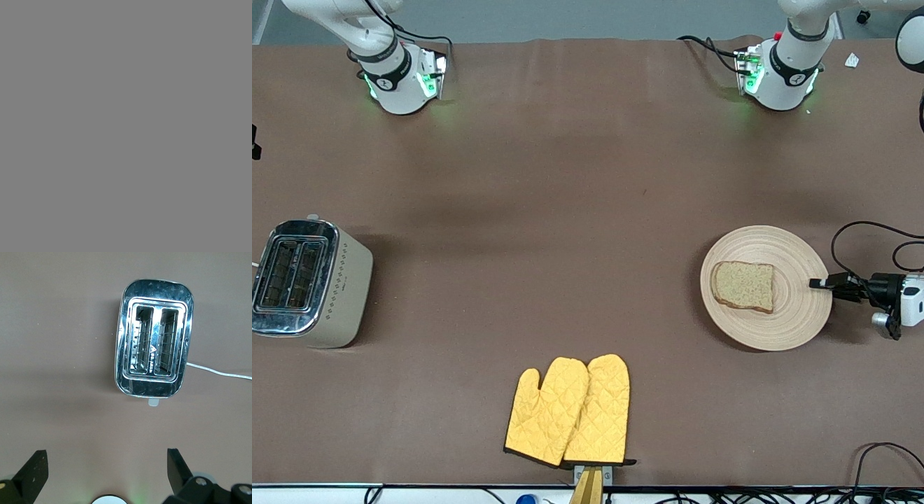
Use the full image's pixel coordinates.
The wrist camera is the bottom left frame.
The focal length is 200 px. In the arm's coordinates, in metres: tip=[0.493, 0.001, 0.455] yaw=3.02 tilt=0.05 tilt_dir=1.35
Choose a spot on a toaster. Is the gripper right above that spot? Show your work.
Toaster: at (155, 352)
Going straight down, the gripper lands at: (115, 384)
Offset right in the image: about 0.086 m
Offset up in the image: about 0.068 m
Image right, in the arm's axes = (cos(yaw), sin(yaw)) = (cos(3.02), sin(3.02)) = (-0.993, 0.121)
Image up, in the arm's axes = (-sin(yaw), cos(yaw)) = (-0.121, -0.993)
Move = offset right * image right + offset up * image up = 0.086 * (-0.993, 0.121) + 0.068 * (-0.121, -0.993) = (-0.094, -0.057) m
Goal = tip + move = (0.493, 0.001) + (-0.094, -0.057) = (0.399, -0.056) m
Length of the move = sqrt((-0.094)^2 + (-0.057)^2) = 0.110 m
Lined up (within 0.02 m)? 0.110 >= 0.02, so no
